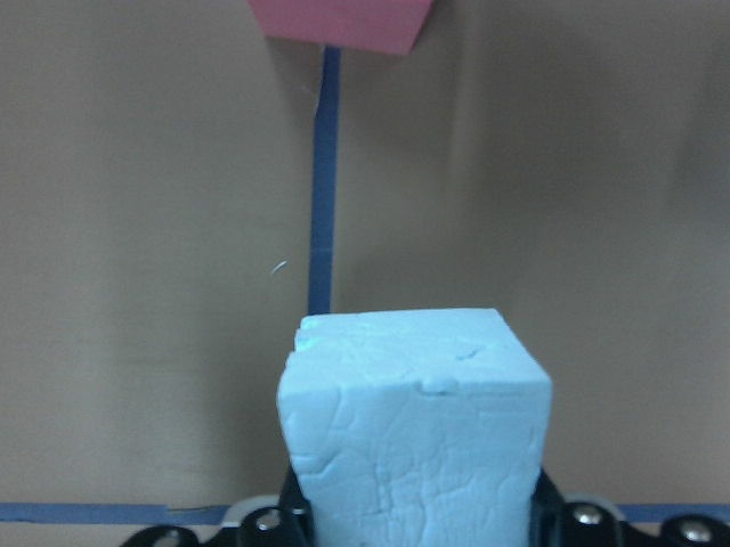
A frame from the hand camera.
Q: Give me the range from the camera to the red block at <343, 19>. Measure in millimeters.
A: 194
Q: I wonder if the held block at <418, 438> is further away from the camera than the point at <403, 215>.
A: No.
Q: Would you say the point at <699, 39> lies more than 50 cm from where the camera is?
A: No.
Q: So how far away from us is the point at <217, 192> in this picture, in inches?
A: 8.6
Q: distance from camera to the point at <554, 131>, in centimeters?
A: 22.3
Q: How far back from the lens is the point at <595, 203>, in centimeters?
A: 22.9
